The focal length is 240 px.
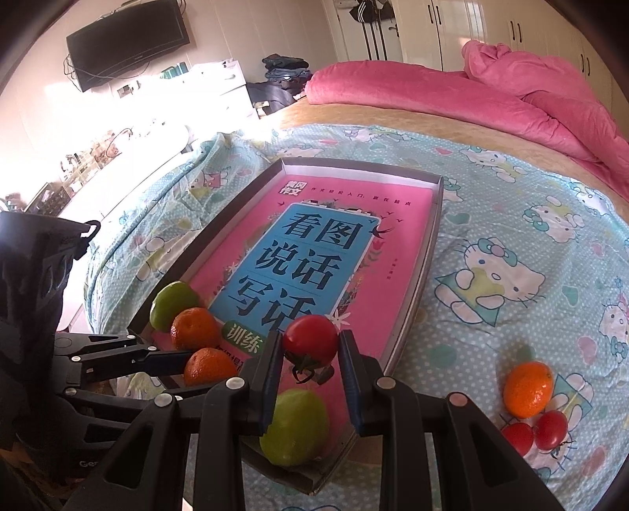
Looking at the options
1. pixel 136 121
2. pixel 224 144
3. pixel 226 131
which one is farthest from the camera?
pixel 226 131

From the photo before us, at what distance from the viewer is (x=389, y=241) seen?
0.219 meters

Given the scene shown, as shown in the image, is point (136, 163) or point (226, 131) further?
point (226, 131)

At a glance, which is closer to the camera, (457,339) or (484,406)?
(484,406)

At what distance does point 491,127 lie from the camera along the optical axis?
15.55 inches

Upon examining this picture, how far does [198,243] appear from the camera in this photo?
9.74 inches

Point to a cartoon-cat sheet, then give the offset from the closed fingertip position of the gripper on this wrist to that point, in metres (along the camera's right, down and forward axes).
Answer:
(491, 275), offset (0.166, -0.036, 0.050)

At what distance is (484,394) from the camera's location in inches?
4.91

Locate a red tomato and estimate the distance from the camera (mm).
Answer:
(311, 340), 110 mm

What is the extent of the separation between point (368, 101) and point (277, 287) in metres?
0.639

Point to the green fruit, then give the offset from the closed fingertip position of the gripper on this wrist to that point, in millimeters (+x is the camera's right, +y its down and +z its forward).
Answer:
[297,427], offset (-9, 44, -20)

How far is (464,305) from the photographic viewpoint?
0.170 meters

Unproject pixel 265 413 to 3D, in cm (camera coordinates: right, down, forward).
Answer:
(-1.6, 4.6, 7.1)

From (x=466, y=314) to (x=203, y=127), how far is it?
4.722 feet

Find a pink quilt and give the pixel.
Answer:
(511, 90)

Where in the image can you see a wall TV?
(126,41)

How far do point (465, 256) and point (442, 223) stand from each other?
0.165 feet

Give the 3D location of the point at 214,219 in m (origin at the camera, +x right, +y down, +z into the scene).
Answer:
(-0.112, -0.065, 0.259)

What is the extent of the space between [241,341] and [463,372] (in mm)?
175

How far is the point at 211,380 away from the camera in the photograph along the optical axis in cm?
13.7

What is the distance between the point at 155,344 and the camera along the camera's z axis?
0.202 metres

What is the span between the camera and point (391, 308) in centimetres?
17.8
